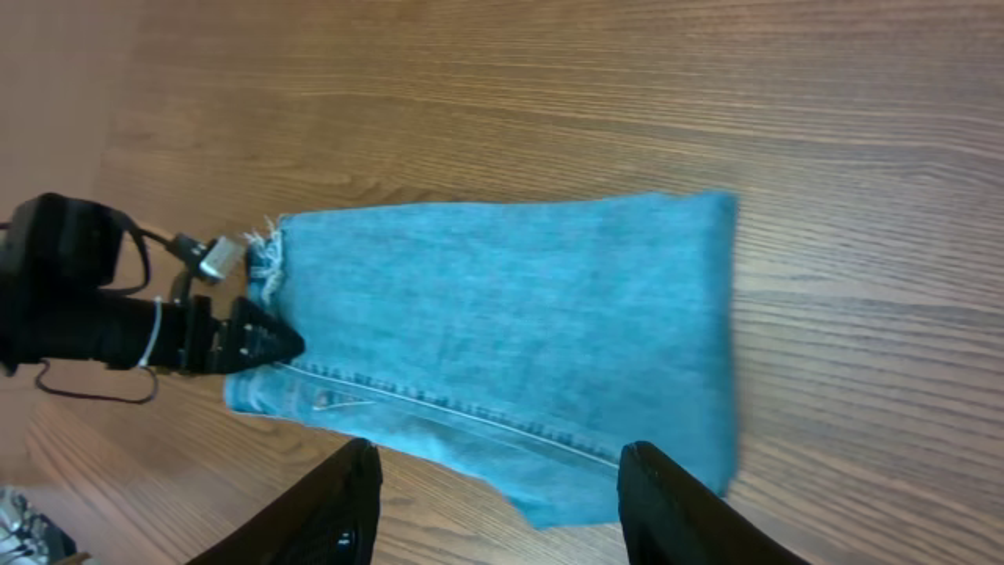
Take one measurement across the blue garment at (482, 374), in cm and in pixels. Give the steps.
Actual span ≈ 24.3 cm
Opposite edges: (479, 204), (485, 480)
Span in the image = √((485 − 479)² + (480 − 204)²) = 276 px
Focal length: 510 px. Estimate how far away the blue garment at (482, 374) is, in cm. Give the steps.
Distance from the camera = focal length × actual span ÷ span in the image = 510 × 24.3 ÷ 276 = 44.9 cm
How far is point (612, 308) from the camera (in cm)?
41.0
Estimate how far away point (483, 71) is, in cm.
49.3
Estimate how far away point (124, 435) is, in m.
0.652
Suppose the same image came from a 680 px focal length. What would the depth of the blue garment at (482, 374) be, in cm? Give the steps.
Distance from the camera = focal length × actual span ÷ span in the image = 680 × 24.3 ÷ 276 = 59.9 cm
